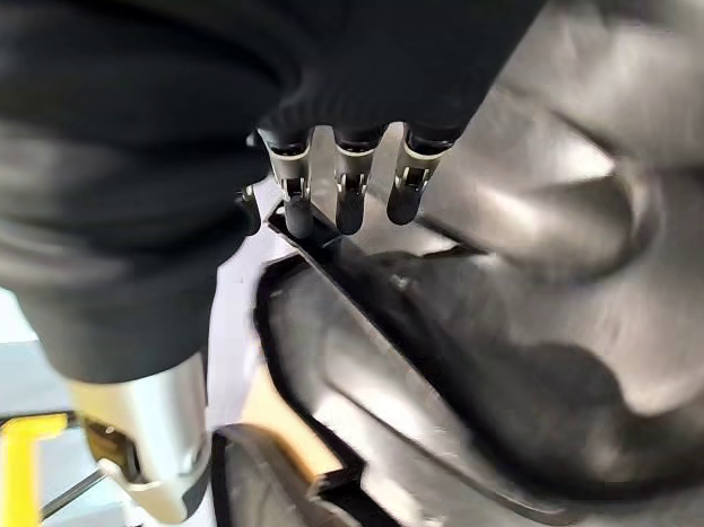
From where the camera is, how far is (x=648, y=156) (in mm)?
164

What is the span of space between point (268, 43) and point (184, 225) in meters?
0.031

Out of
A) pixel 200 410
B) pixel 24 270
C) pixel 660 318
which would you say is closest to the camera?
pixel 24 270

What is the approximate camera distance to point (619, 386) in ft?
0.532

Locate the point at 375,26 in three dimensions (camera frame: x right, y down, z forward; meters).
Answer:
(0.004, -0.038, 0.060)

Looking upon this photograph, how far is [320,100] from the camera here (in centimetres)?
7.2

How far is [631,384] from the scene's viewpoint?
16.0cm

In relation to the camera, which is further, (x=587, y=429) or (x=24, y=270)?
(x=587, y=429)

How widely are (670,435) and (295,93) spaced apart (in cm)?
19.3

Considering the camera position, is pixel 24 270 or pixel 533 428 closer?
pixel 24 270

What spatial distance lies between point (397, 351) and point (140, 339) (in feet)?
0.594

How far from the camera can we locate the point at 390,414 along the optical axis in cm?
22.5

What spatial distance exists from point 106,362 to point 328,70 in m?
0.065

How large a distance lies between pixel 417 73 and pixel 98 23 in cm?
5.3

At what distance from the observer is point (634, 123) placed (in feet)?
0.549

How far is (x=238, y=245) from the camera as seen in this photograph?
0.071m

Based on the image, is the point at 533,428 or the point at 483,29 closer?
the point at 483,29

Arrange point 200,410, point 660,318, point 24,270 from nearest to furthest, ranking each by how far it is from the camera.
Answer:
point 24,270 → point 200,410 → point 660,318

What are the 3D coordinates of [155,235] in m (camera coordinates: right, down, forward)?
(-0.032, -0.005, 0.056)

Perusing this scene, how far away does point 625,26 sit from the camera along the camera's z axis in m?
0.171

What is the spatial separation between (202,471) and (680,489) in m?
0.183

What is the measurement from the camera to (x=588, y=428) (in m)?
0.167

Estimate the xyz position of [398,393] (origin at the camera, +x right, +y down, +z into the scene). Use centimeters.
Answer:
(2.9, 8.2, 22.3)
